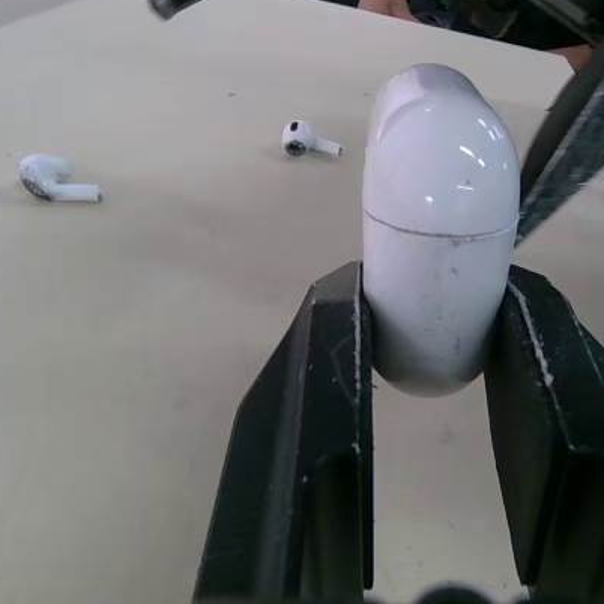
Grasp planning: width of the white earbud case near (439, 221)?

roughly 0.8in

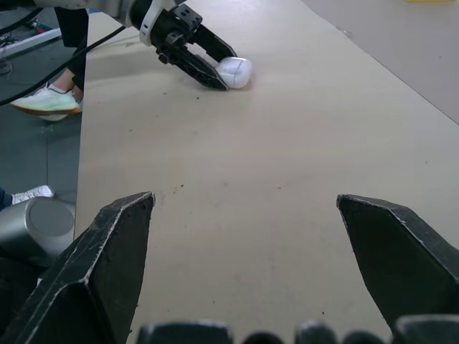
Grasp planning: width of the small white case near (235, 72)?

roughly 1.6in

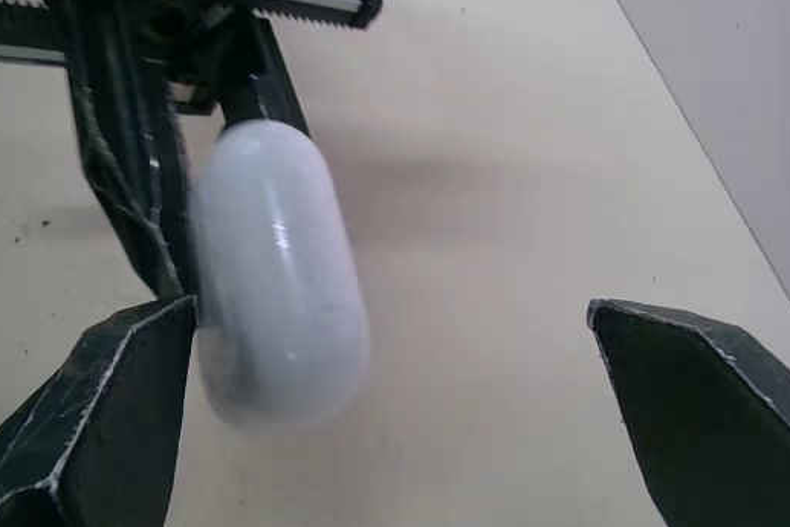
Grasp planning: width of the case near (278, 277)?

roughly 1.0in

